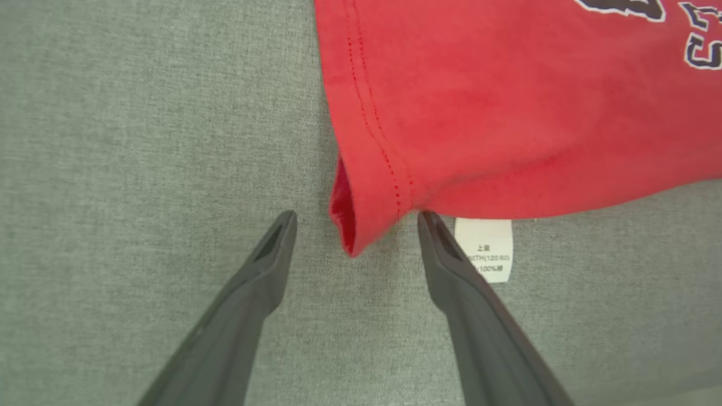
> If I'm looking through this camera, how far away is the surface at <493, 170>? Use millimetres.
116 millimetres
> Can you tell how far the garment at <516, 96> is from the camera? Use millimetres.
129 millimetres
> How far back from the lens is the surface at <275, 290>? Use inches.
3.2 inches
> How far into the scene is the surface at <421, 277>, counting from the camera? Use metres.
0.117 metres
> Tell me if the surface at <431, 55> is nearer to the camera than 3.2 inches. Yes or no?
no
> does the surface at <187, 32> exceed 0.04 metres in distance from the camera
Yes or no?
yes
